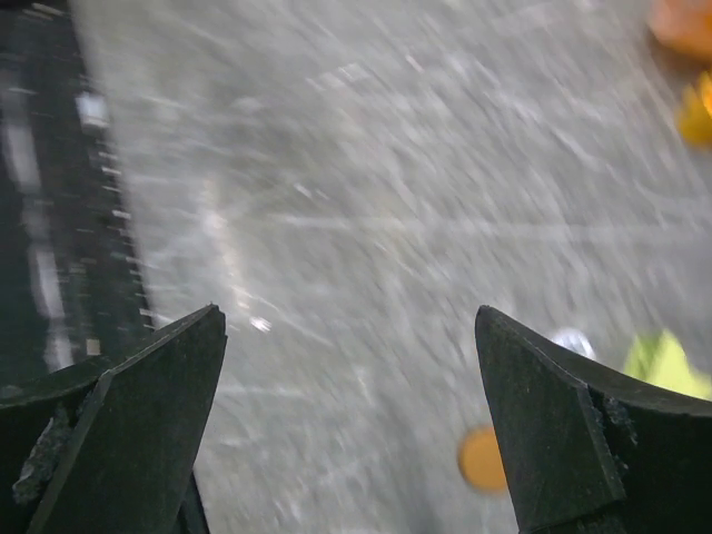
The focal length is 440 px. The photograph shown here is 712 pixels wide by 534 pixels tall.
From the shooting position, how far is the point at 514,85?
0.357 metres

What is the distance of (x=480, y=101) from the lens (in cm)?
35.4

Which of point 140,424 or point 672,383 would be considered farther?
point 672,383

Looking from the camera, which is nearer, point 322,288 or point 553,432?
point 553,432

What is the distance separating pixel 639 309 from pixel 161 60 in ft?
1.402

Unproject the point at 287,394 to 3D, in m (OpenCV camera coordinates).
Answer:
(-0.054, 0.091, 0.308)

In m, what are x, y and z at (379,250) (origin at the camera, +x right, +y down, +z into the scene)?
(0.012, -0.010, 0.329)

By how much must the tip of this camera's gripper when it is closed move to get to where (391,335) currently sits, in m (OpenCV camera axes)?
(0.025, 0.032, 0.167)

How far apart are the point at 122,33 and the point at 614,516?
457mm

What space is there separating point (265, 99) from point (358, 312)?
189 mm

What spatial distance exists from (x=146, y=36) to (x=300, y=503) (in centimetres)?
39.2

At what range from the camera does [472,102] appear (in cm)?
35.4

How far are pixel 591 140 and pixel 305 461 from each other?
32.5 centimetres

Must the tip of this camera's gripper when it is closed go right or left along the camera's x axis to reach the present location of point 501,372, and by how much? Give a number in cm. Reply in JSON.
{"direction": "right", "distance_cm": 4.3}

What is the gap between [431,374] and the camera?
310 mm

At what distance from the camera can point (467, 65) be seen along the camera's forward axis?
1.185ft

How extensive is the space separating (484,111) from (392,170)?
9.1cm

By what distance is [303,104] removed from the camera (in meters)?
0.355

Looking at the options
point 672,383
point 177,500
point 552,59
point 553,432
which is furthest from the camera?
point 552,59

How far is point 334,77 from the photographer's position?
1.180 ft

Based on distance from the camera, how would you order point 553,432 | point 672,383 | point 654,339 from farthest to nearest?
1. point 654,339
2. point 672,383
3. point 553,432

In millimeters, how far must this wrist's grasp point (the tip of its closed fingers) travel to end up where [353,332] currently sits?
170

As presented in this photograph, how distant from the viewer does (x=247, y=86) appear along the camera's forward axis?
359mm

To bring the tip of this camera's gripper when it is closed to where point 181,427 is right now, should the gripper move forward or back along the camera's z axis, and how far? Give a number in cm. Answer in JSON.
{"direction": "back", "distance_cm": 3.4}

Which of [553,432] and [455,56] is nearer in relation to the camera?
[553,432]

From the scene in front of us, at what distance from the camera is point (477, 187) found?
33.9 centimetres

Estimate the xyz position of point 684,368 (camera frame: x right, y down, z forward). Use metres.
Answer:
(0.207, 0.067, 0.279)
